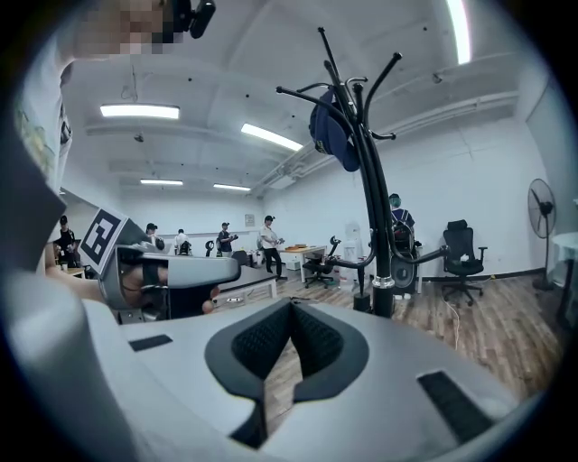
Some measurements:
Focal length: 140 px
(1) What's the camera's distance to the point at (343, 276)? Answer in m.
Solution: 2.47m
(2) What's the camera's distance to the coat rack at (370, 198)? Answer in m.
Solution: 0.29m
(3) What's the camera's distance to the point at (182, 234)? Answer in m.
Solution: 3.62m
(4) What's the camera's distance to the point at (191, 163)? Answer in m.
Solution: 3.48m
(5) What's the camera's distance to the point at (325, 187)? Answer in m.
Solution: 3.64m
